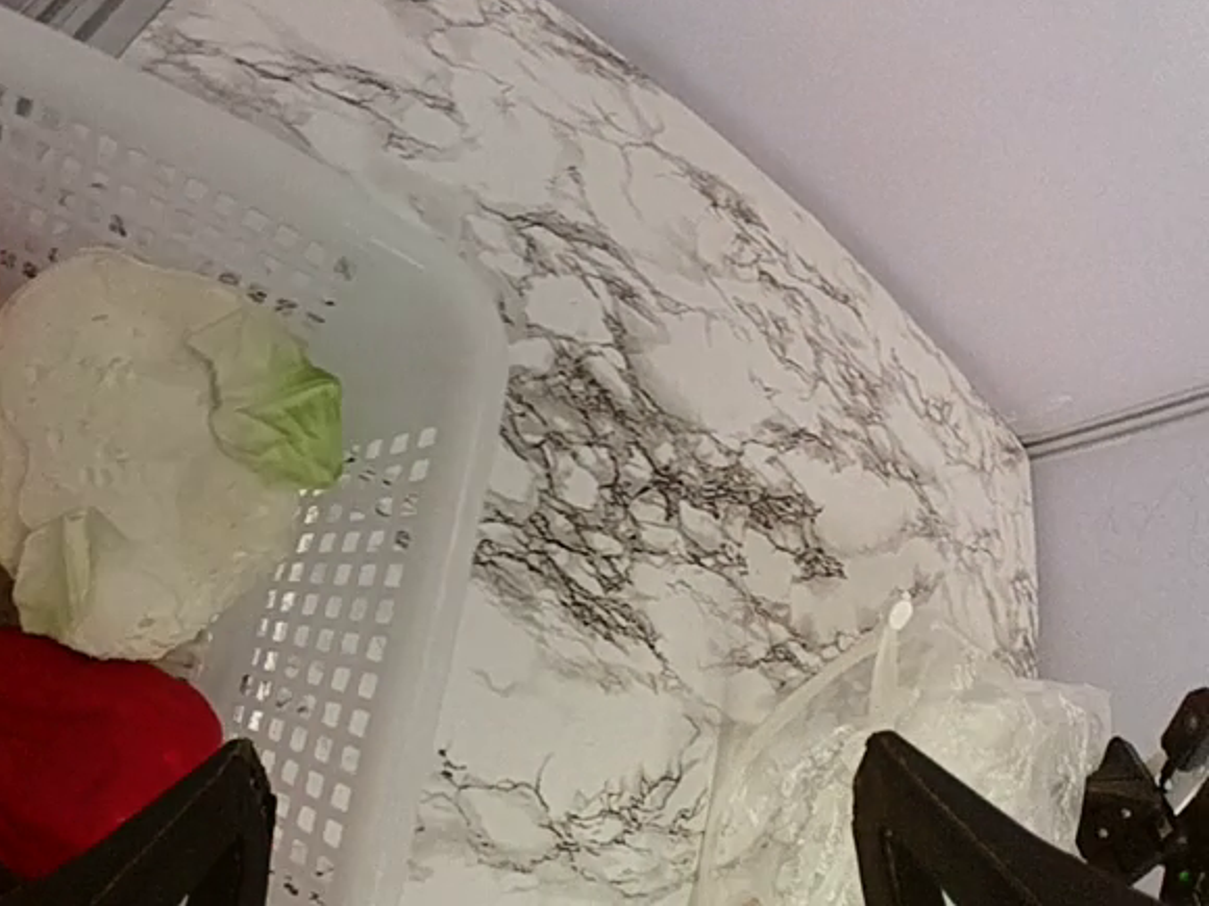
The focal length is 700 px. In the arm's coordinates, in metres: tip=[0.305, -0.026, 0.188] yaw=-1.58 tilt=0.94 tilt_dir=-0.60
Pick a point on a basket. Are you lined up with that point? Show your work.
Basket: pixel (67, 146)
Spot straight below the gripper: (324, 710)
Error right in the image ≈ -0.099 m
Error up in the image ≈ 0.150 m
Image right, in the arm's axes = (cos(yaw), sin(yaw)) = (cos(-1.58), sin(-1.58)) = (-0.009, -1.000)
Image up, in the arm's axes = (-sin(yaw), cos(yaw)) = (1.000, -0.009)
Move = error right · image right + error up · image up = -0.099 · (-0.009, -1.000) + 0.150 · (1.000, -0.009) = (0.151, 0.098) m
Target = tip + move = (0.305, -0.026) + (0.151, 0.098) = (0.456, 0.072) m
Length of the move = √(0.151² + 0.098²) = 0.180 m
Lined up (within 0.02 m)? 0.180 ≥ 0.02, so no
